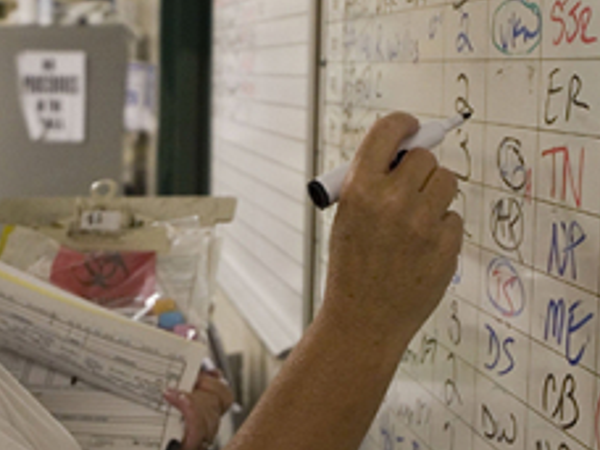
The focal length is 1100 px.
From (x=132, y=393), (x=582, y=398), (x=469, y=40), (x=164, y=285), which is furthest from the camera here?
(x=164, y=285)

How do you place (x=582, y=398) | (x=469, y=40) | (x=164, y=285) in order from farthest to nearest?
(x=164, y=285)
(x=469, y=40)
(x=582, y=398)

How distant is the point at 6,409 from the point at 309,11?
3.06 feet

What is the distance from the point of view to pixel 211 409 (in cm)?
124

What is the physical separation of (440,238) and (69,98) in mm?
2887

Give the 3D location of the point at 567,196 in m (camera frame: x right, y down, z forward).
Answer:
(0.19, -0.02, 0.83)

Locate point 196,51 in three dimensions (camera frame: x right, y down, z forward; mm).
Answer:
(-344, -572, 3571)

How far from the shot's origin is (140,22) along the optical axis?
4.58m

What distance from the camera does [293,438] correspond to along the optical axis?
0.82 meters

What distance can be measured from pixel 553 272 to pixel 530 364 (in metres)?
0.09

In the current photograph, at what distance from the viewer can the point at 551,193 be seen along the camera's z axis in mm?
860

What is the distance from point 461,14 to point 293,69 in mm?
758

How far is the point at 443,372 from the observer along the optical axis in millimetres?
1110

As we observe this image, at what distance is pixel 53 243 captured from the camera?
1530 millimetres

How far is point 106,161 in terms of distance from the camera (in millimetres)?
3644

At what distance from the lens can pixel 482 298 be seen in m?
1.00

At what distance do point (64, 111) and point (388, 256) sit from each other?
290 cm

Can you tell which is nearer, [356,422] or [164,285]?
[356,422]

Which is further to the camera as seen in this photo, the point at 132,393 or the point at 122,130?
the point at 122,130

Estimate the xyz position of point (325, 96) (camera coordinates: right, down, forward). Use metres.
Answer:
(0.03, -0.18, 1.54)

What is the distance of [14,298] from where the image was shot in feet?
3.84

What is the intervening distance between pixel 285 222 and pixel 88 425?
27.6 inches

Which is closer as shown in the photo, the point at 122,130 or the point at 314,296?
the point at 314,296
